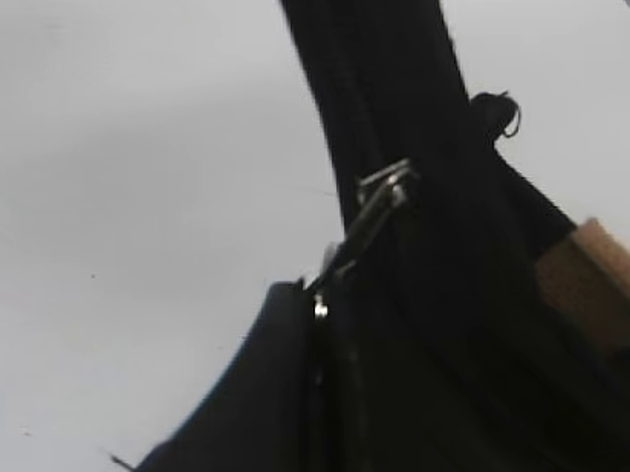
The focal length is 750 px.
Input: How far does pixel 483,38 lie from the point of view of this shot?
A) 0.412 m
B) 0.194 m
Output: A
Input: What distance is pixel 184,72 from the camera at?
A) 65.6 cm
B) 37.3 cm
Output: B
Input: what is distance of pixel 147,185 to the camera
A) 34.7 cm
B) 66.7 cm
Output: A
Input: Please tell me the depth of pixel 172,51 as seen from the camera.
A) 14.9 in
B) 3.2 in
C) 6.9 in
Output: A
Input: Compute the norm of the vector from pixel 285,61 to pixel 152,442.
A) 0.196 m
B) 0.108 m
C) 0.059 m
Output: A
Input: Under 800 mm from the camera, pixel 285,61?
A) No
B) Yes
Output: B
